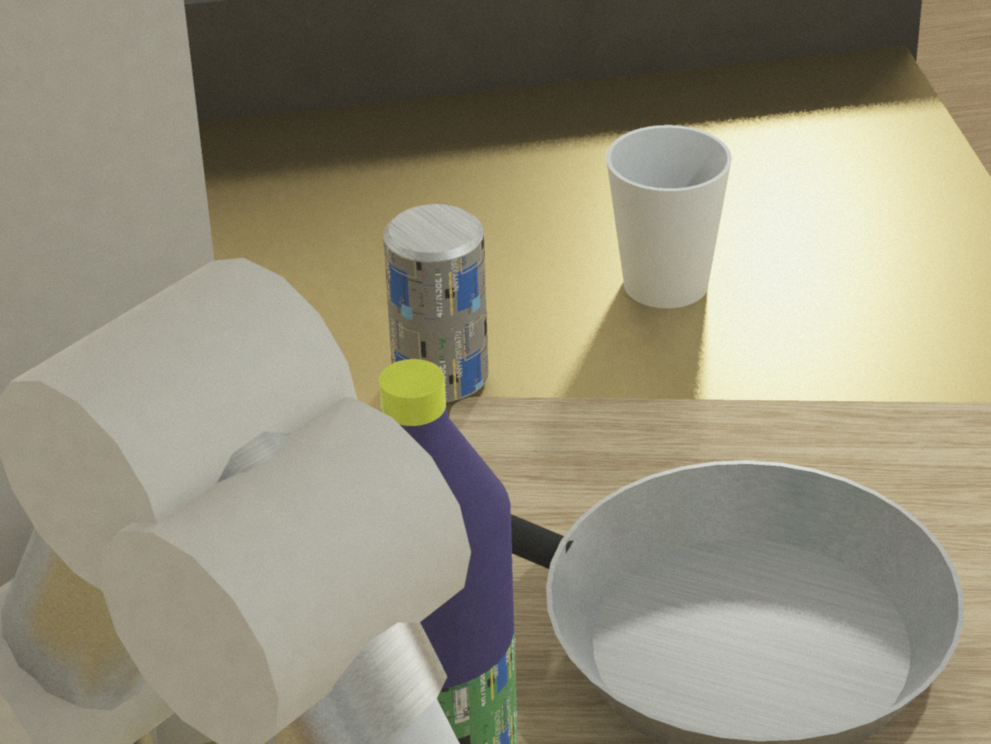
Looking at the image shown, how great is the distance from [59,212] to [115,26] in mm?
98

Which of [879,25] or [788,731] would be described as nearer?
[788,731]

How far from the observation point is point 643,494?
1.420 metres

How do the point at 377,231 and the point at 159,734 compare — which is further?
the point at 377,231

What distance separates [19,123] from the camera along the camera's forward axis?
1057 millimetres

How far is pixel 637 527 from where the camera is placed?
1418 millimetres

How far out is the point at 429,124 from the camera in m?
1.861

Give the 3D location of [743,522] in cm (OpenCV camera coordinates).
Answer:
(15.4, 9.3, 143.5)

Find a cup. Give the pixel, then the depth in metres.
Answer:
[667, 218], 1.589 metres

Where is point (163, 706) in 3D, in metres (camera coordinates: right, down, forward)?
(-0.163, 0.165, 1.141)

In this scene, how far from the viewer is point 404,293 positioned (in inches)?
59.55

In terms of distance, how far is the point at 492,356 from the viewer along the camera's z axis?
5.265 feet

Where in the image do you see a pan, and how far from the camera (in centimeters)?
[750, 603], 138.9 centimeters

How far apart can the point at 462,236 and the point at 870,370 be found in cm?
30.1

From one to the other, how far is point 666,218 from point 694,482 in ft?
0.772

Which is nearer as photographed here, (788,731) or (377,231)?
(788,731)

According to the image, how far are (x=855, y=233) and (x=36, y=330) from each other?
2.542 ft

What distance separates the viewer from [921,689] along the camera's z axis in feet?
4.167

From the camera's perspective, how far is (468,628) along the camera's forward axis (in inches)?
43.60
